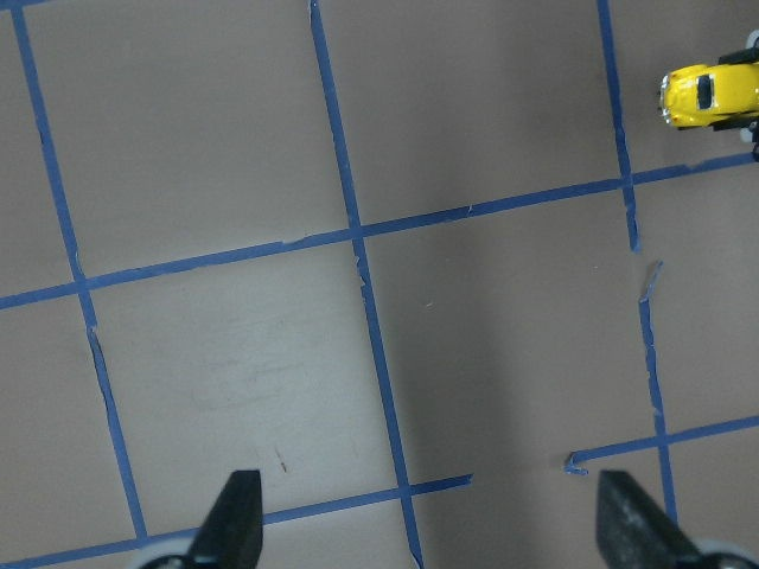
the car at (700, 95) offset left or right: Right 0.221 meters
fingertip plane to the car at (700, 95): 0.269 meters
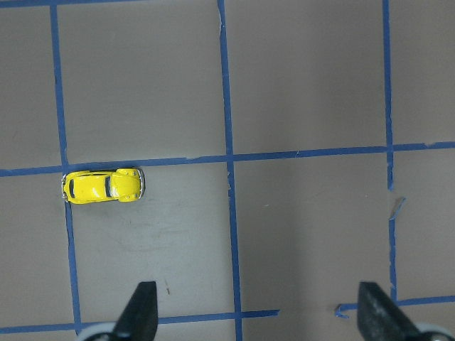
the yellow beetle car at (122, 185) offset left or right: Left 0.163 meters
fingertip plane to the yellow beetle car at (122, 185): 0.300 meters
